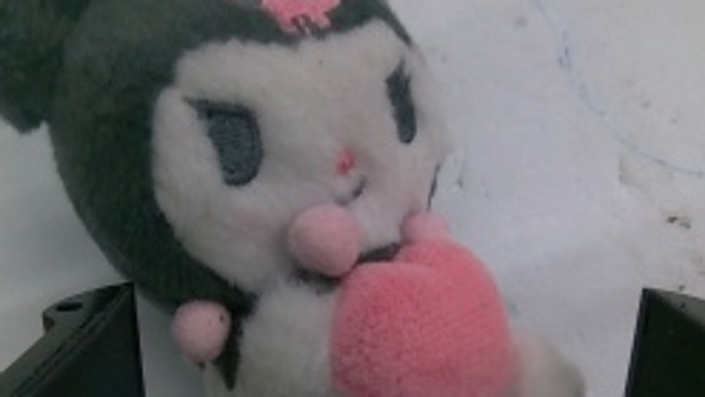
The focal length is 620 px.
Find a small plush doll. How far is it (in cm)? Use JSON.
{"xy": [215, 67], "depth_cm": 8.1}
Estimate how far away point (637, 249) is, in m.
0.130
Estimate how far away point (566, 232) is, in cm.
13.1
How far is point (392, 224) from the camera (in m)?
0.089
